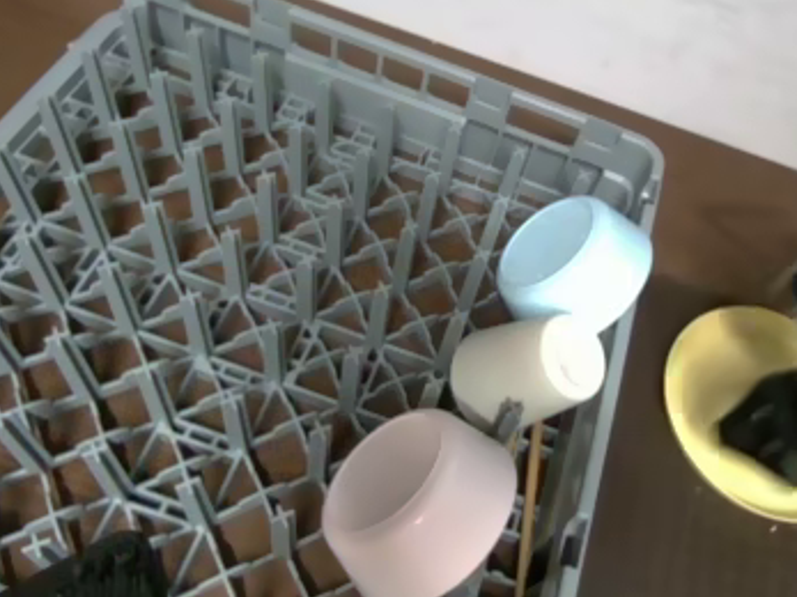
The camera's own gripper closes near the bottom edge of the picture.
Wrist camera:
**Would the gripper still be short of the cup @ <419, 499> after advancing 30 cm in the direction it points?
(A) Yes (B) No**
(B)

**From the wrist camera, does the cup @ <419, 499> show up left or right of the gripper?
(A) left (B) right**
(A)

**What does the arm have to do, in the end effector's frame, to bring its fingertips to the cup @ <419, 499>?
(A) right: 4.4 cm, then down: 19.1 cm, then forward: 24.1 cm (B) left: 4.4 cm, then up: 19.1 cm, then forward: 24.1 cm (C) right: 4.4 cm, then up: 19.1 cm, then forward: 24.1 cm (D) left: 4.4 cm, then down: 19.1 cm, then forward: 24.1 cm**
(D)

